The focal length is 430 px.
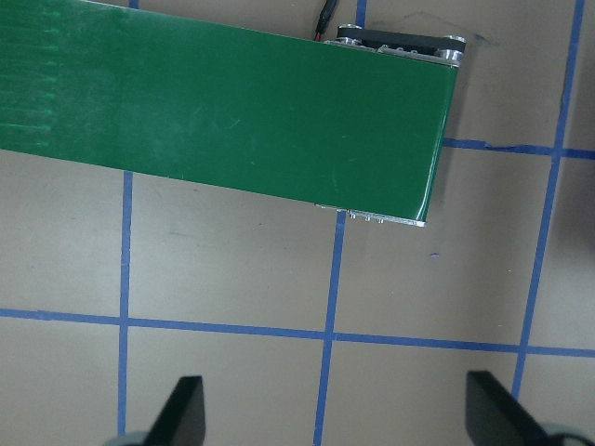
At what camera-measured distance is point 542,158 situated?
49.0 cm

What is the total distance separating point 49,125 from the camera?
0.408m

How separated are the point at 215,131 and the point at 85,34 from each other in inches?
5.85

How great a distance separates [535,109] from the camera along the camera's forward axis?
481 millimetres

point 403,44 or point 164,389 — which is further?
point 164,389

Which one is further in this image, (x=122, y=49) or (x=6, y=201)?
(x=6, y=201)

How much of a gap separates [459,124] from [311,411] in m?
0.386

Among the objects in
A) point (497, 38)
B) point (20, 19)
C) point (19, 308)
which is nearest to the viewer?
point (20, 19)

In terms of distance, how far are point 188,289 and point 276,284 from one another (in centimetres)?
10.4

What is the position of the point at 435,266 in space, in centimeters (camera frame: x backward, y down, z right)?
(-50.8, 5.4, 15.6)

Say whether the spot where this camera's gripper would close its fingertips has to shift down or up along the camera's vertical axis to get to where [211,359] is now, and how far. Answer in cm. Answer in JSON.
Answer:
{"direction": "down", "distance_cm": 10.9}

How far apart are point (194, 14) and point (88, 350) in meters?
0.409

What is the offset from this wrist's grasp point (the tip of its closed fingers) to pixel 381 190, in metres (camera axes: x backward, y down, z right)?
(-0.263, -0.089, 0.066)

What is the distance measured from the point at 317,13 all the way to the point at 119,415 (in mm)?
530

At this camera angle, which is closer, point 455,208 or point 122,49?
point 122,49

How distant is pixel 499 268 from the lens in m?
0.510

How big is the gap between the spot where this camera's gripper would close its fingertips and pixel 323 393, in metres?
0.402

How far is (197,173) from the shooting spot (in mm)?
415

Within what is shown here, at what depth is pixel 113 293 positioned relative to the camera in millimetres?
506

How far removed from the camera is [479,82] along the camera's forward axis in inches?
18.74

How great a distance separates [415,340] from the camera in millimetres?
522

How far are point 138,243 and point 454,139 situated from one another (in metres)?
0.381

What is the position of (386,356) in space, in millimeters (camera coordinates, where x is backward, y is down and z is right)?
(-524, 166, 101)

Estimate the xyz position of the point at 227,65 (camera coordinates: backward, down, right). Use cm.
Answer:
(-40.4, -14.6, -7.1)

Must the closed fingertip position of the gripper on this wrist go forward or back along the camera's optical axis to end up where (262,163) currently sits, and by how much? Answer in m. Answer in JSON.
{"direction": "forward", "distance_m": 0.256}

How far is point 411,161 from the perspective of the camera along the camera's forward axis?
0.419 metres

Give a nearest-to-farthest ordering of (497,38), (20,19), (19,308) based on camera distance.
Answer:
1. (20,19)
2. (497,38)
3. (19,308)
